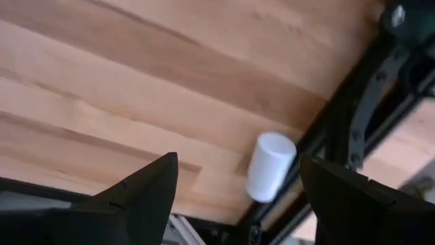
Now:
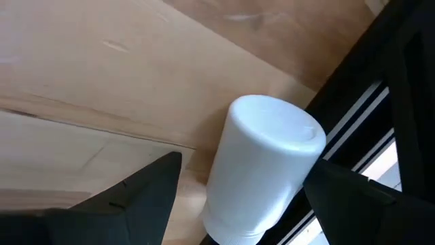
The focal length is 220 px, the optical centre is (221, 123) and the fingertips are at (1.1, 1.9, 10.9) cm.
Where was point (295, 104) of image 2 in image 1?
[288, 137]
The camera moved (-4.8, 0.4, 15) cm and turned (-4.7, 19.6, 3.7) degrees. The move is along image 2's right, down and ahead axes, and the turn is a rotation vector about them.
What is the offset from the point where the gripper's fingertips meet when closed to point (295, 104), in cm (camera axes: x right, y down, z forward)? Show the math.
Same point in image 1: (288, 137)
Lens distortion: small
Corrected for the turn = (288, 137) rotated by (4.7, -19.6, -3.7) degrees = (211, 117)
Parallax in x = 211 − 295 = -84 px
Pixels from centre = 211 − 221 = -10 px
Depth = (focal length × move right − pixels from centre × move ahead) / parallax = (220 × (-4.8) − (-10) × 15) / (-84) = (-1056 − (-150)) / (-84) = -906 / (-84) = 10.8 cm
Right of the camera = (x − centre x) × depth / focal length = (295 − 221) × 10.8 / 220 = 3.6 cm
Down from the camera = (y − centre y) × depth / focal length = (104 − 123) × 10.8 / 220 = -0.9 cm
Offset = (right, down, depth) − fingertips = (3.6, -0.9, 10.8) − (1.1, 1.9, 10.9) = (2.5, -2.8, -0.1) cm
Between the fingers? no
